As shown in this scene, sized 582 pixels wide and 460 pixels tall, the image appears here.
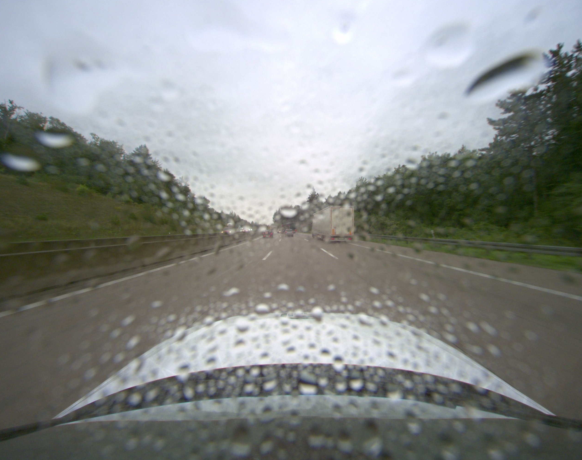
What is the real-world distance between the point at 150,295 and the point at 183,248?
353 inches

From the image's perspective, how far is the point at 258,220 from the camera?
127ft

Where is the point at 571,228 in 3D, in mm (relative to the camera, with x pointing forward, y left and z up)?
(12129, -15741, 110)

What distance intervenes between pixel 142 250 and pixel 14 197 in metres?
36.5

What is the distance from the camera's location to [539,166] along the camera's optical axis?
865 inches

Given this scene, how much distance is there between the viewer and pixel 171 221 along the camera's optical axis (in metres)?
61.7

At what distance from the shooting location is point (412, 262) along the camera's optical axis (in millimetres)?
9666

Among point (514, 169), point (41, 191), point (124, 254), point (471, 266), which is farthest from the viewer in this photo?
point (41, 191)

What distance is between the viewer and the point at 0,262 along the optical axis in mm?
5333

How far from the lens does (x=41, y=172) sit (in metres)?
55.5

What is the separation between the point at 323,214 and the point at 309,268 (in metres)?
14.9

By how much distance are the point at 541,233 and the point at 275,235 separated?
104 ft

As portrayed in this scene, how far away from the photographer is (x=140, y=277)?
775 centimetres

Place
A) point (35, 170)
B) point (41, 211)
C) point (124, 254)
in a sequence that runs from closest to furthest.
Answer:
point (124, 254) < point (41, 211) < point (35, 170)

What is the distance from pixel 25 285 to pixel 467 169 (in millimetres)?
43818

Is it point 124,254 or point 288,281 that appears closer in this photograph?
point 288,281

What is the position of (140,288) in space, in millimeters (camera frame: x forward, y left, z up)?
(6230, 4105, -1572)

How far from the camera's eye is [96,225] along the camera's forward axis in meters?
37.1

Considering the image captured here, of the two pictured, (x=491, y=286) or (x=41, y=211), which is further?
(x=41, y=211)

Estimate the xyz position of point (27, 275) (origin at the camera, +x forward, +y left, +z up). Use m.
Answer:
(5.80, 6.66, -1.12)

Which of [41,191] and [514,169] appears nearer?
[514,169]

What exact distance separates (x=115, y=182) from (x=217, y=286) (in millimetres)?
95466

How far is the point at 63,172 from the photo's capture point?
2421 inches
